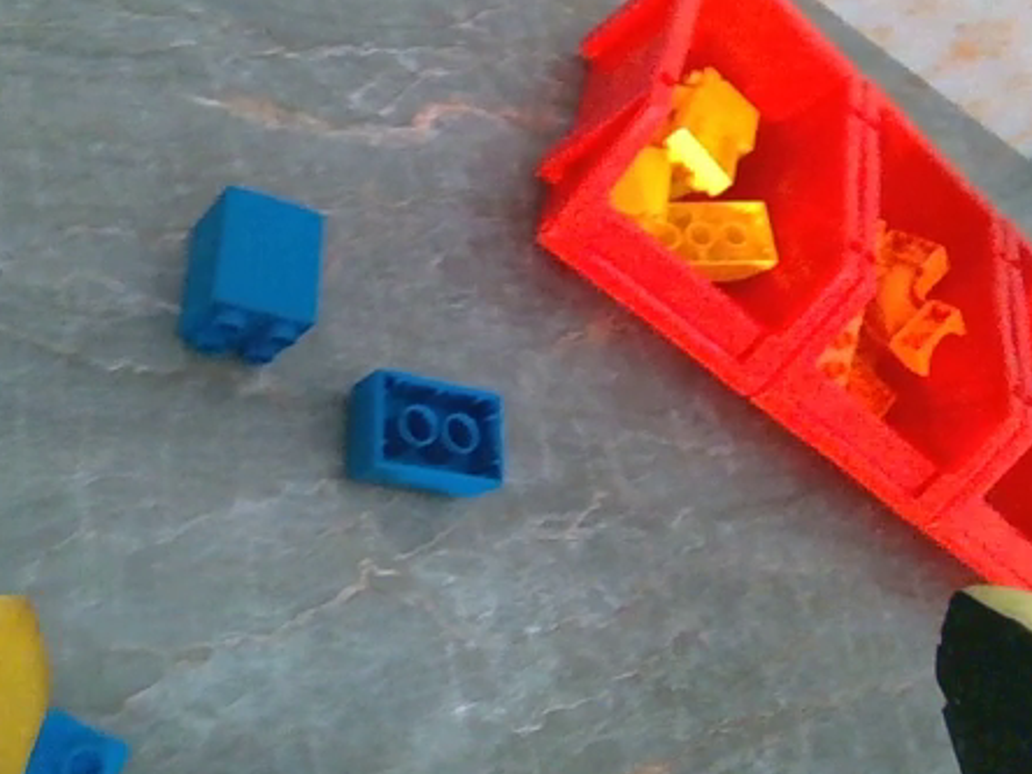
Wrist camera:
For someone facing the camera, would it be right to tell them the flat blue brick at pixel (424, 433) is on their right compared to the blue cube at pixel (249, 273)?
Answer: No
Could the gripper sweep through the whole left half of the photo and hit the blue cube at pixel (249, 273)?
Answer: Yes
